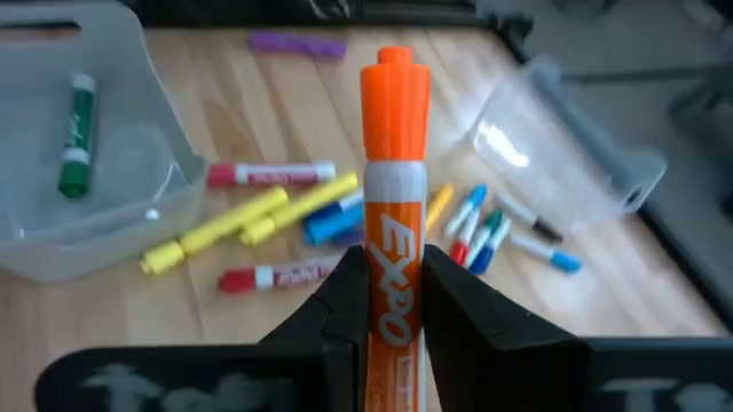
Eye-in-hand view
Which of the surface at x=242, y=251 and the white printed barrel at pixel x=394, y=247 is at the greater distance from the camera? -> surface at x=242, y=251
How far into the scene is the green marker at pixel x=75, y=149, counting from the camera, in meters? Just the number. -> 0.289
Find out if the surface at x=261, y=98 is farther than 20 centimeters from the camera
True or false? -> true
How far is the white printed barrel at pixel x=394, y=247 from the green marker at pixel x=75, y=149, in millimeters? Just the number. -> 309
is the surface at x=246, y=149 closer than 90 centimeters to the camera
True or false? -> true
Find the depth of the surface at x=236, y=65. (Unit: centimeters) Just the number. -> 41.8
